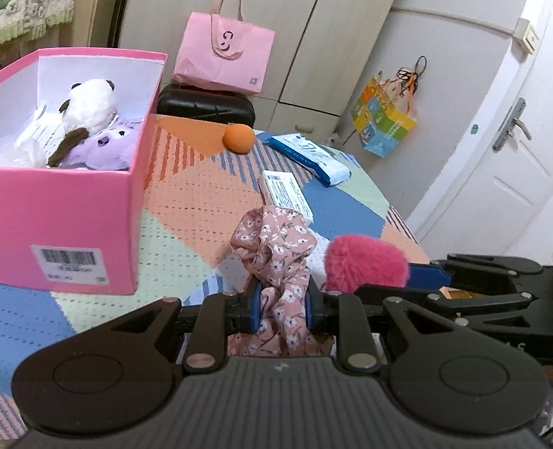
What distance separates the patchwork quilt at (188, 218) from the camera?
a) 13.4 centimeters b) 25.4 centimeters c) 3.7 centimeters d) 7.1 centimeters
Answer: b) 25.4 centimeters
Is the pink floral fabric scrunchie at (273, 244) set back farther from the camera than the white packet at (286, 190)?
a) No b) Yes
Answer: a) No
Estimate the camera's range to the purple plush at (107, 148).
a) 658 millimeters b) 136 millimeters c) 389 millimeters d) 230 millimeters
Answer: d) 230 millimeters
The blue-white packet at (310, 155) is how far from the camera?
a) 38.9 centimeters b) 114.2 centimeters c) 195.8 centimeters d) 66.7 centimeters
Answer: a) 38.9 centimeters
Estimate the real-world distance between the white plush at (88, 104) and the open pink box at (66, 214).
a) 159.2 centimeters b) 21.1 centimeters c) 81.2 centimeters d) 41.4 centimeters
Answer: b) 21.1 centimeters
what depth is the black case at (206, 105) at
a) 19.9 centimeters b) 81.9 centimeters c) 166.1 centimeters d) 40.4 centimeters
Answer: b) 81.9 centimeters
